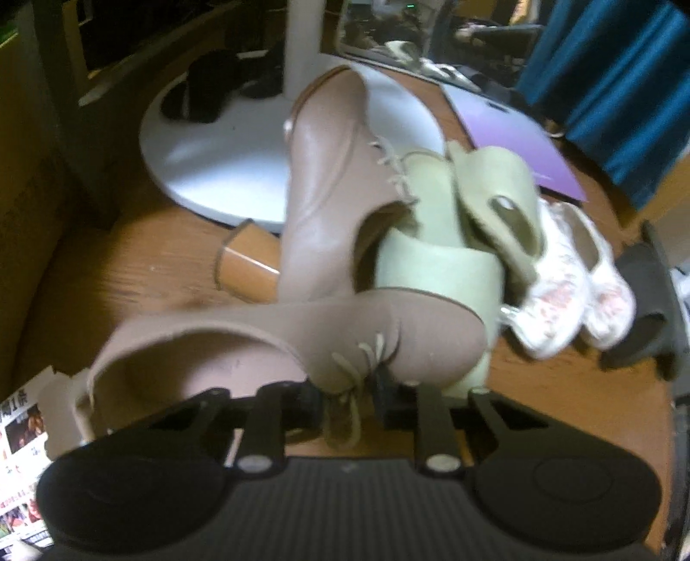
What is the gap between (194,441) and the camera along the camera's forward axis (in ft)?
0.210

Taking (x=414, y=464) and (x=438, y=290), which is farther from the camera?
(x=438, y=290)

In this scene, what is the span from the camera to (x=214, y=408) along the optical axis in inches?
3.27

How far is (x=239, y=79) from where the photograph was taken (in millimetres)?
316

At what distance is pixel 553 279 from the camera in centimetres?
24.4

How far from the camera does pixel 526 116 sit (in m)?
0.523

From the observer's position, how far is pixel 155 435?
6.3 centimetres

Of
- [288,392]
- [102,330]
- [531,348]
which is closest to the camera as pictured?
[288,392]

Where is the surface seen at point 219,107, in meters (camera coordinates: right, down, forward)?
(-0.142, -0.206, 0.292)

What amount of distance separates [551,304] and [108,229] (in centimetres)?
39.8

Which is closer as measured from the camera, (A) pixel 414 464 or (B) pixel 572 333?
(A) pixel 414 464

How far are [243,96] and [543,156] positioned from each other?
19.53 inches

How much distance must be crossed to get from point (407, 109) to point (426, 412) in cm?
42.9

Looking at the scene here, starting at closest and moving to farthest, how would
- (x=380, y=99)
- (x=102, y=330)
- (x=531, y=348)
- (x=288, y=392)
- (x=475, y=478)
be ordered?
(x=475, y=478) < (x=288, y=392) < (x=102, y=330) < (x=531, y=348) < (x=380, y=99)

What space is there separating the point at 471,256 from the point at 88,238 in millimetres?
323

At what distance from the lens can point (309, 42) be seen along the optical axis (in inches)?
10.22

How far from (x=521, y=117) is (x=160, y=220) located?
65.4 cm

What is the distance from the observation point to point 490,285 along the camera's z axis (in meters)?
0.211

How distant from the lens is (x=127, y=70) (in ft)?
0.574

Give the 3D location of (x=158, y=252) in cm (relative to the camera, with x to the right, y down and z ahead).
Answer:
(-15.9, -3.4, 23.4)

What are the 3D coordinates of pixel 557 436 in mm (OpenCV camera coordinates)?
(52, 35, 61)

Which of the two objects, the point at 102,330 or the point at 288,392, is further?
the point at 102,330

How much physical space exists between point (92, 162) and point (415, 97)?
18.27 inches
